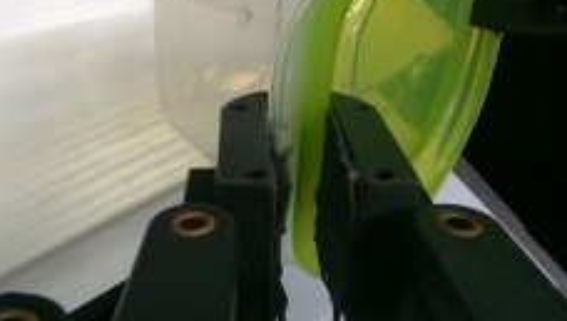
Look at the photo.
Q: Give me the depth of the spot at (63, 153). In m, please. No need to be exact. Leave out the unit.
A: 0.19
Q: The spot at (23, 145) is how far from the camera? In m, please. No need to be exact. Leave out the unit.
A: 0.19
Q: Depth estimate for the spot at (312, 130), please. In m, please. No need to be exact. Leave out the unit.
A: 0.10
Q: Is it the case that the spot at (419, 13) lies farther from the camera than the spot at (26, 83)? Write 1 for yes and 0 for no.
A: 0
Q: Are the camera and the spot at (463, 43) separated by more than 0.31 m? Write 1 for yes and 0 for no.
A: 0
